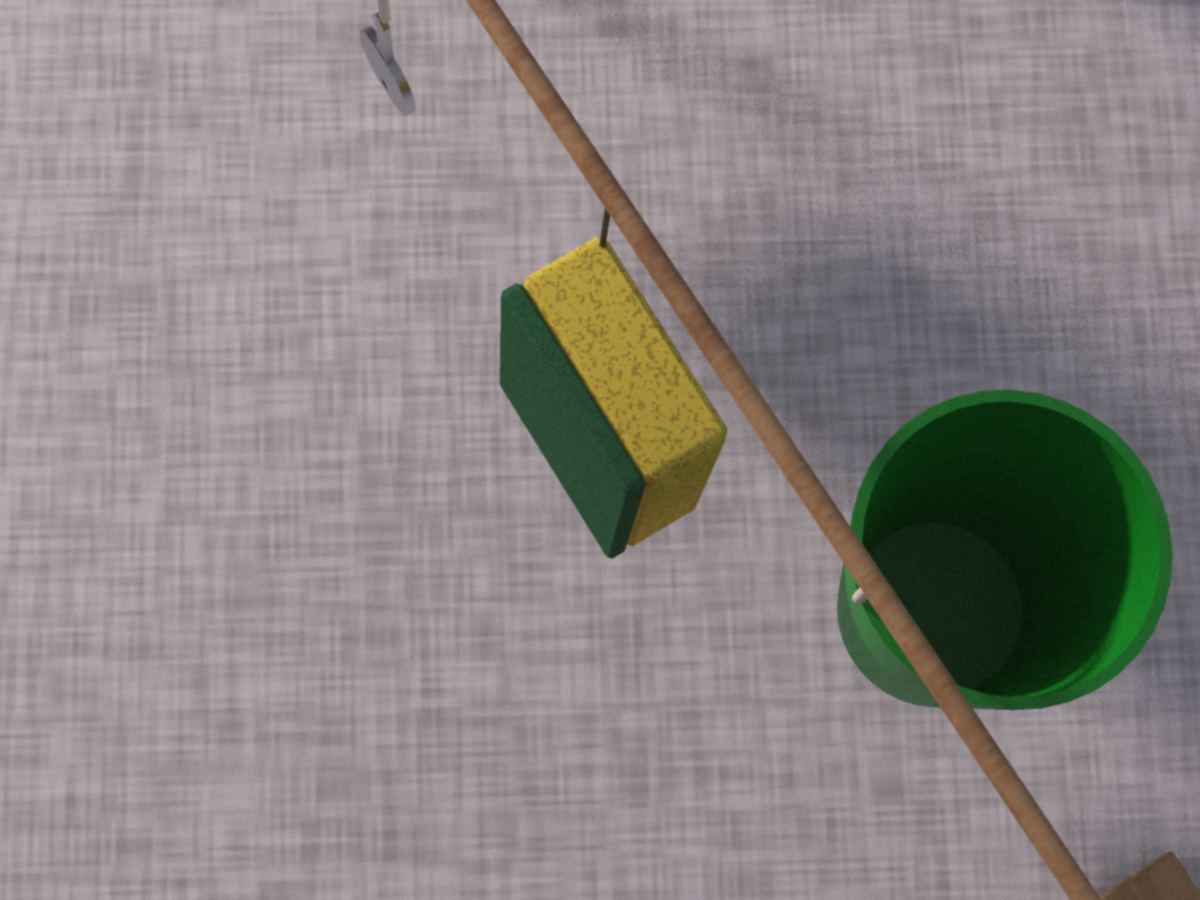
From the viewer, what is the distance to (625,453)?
0.574 meters

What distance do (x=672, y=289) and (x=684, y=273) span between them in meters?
0.237

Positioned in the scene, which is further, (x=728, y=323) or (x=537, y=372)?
(x=728, y=323)

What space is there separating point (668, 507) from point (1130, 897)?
8.43 inches

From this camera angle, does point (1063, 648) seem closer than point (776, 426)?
No

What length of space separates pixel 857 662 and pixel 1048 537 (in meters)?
0.063

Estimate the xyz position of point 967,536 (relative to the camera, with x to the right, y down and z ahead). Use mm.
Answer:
(103, 24, 652)

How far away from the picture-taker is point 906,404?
0.769 meters

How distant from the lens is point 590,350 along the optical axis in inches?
22.81

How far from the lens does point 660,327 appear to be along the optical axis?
0.583 metres

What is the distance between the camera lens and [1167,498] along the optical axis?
2.514 ft

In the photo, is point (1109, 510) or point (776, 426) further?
point (1109, 510)

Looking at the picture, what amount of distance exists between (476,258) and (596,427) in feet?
0.690

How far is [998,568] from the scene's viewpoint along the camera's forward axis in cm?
65.1

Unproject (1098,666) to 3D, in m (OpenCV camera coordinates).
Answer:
(0.119, 0.052, 0.557)

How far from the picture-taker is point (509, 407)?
76.3cm

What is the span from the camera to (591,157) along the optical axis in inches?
21.49
